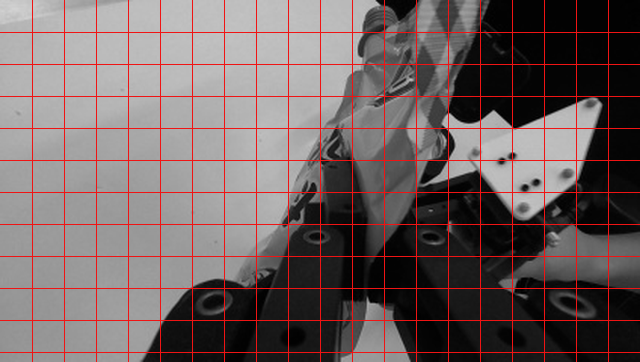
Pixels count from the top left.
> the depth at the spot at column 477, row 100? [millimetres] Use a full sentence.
The spot at column 477, row 100 is at a depth of 296 mm.
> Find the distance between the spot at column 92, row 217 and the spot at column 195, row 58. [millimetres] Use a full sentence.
The 3D distance between the spot at column 92, row 217 and the spot at column 195, row 58 comes to 187 mm.
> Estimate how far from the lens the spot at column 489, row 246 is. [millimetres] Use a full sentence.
The image puts the spot at column 489, row 246 at a depth of 236 mm.
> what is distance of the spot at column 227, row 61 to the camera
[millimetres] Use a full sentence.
Relative to the camera, the spot at column 227, row 61 sits at a depth of 347 mm.
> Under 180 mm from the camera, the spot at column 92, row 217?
no
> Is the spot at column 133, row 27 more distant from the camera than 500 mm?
no
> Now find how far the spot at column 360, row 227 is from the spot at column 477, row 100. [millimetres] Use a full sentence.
The straight-line distance between the spot at column 477, row 100 and the spot at column 360, row 227 is 266 mm.
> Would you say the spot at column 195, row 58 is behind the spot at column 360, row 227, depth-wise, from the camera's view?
yes
